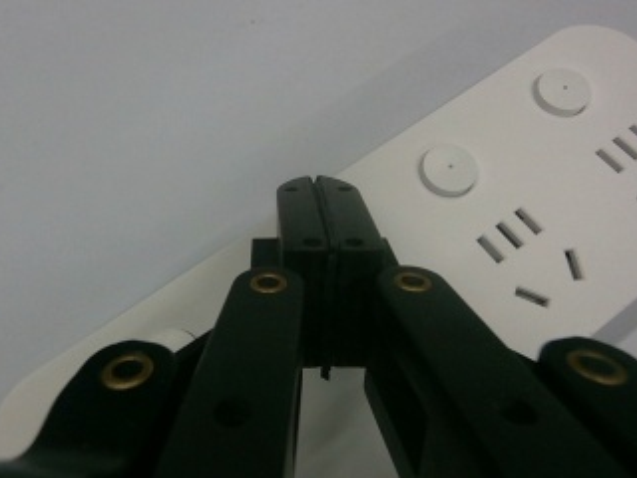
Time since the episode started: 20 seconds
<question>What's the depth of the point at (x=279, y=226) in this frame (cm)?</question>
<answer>9.2 centimeters</answer>
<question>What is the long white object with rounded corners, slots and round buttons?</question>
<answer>A power strip</answer>
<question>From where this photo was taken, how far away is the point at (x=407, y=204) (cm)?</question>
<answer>11.4 centimeters</answer>
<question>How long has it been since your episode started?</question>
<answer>It has been 20 seconds since the episode started.</answer>
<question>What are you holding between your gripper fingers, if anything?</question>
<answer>Nothing visible</answer>
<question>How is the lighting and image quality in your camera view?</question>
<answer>The image is dim and slightly grainy, with the black gripper parts looking very dark.</answer>
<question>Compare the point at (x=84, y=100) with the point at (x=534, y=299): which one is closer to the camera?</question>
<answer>the point at (x=534, y=299)</answer>
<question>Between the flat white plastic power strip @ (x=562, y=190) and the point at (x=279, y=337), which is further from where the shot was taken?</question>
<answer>the flat white plastic power strip @ (x=562, y=190)</answer>
